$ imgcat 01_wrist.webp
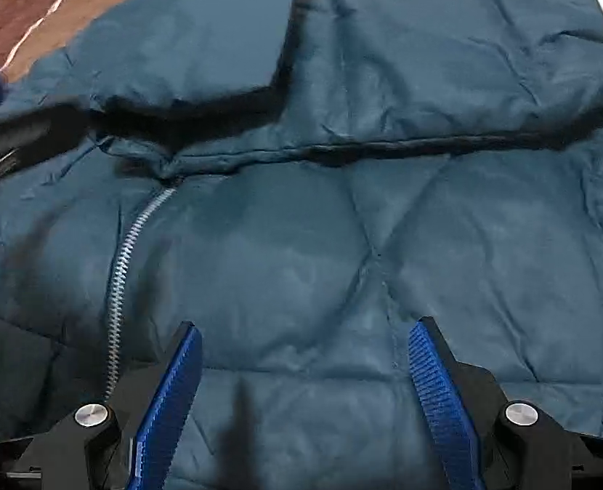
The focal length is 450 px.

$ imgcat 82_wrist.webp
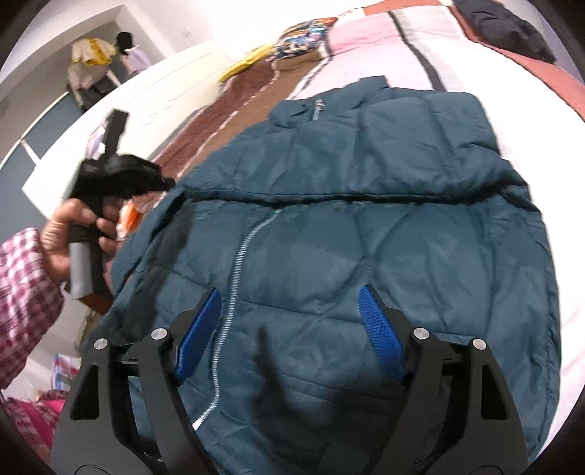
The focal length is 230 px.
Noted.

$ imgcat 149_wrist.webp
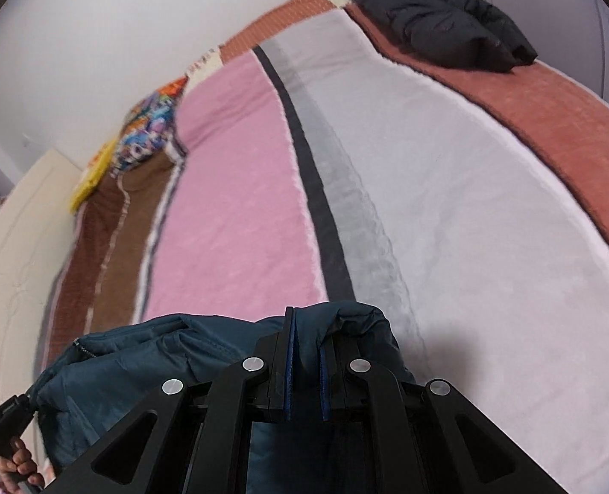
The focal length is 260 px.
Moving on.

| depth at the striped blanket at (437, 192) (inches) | 11.0 |
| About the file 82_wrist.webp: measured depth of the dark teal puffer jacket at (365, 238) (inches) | 6.3 |
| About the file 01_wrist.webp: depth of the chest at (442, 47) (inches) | 7.7 |
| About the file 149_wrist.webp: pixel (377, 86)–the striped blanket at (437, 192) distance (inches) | 13.7 |
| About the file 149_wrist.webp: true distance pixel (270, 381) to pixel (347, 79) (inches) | 26.7 |
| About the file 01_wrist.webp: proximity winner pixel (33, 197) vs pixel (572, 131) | pixel (572, 131) |
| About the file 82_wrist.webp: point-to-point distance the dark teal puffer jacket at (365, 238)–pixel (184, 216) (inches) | 11.1 |
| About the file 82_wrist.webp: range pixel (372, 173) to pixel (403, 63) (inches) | 19.5 |
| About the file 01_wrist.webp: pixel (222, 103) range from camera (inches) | 7.6 |
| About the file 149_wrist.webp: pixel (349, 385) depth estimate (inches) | 2.9 |
